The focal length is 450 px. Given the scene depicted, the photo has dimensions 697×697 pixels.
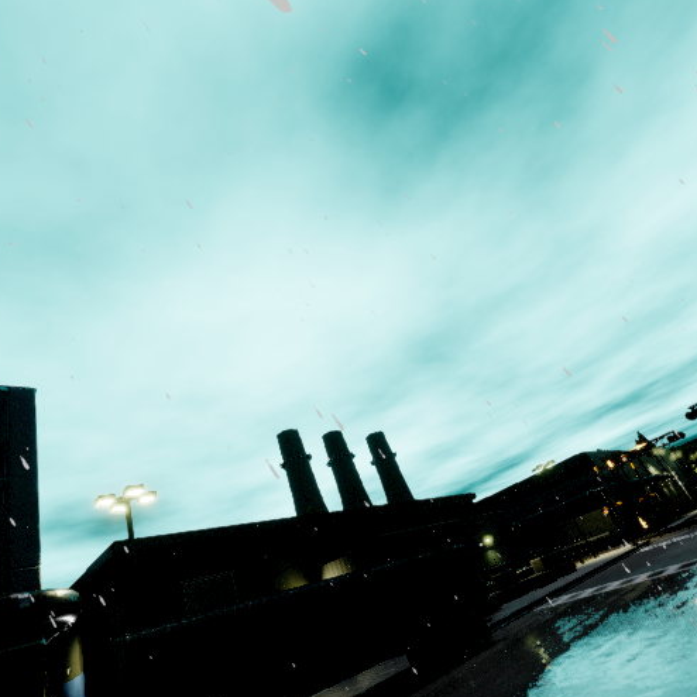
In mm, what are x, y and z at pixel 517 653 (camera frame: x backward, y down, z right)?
(-14636, 10315, 5575)

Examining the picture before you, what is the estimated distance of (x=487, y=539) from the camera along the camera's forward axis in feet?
122

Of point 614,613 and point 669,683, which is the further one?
point 614,613

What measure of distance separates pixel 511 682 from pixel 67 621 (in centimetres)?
1446

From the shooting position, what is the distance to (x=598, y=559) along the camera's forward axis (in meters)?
40.9

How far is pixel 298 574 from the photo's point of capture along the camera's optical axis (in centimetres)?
3278

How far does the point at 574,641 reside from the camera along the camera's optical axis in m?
13.7

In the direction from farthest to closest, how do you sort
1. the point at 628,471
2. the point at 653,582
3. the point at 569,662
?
the point at 628,471 → the point at 653,582 → the point at 569,662

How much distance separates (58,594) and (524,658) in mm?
15281

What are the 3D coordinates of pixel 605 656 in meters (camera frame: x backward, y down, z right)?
(-10.93, 7.67, 6.29)

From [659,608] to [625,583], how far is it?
9.56 meters

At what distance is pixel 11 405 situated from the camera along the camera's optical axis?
17.5m

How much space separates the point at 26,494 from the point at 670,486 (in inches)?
3504

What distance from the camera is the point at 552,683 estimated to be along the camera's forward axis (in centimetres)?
1020

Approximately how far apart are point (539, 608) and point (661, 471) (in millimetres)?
66838

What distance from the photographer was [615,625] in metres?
13.9

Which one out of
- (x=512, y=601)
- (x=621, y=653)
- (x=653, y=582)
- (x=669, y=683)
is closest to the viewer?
(x=669, y=683)

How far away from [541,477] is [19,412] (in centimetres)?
5912

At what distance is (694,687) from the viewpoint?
7.46 m

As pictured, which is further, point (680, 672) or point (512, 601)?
point (512, 601)

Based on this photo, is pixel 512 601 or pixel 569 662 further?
pixel 512 601

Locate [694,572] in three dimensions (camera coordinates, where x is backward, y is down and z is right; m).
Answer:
(-18.70, 9.27, 14.01)

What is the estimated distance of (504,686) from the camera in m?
11.3
